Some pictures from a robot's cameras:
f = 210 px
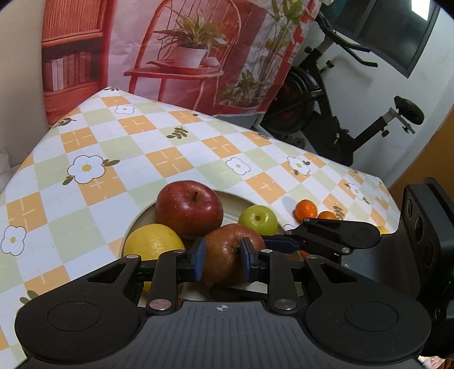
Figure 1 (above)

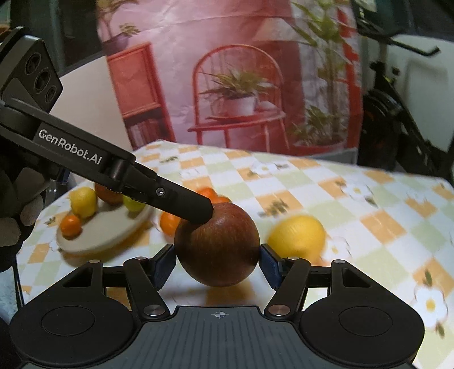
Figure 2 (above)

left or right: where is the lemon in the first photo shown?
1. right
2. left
2
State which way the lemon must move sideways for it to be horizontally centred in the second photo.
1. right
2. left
2
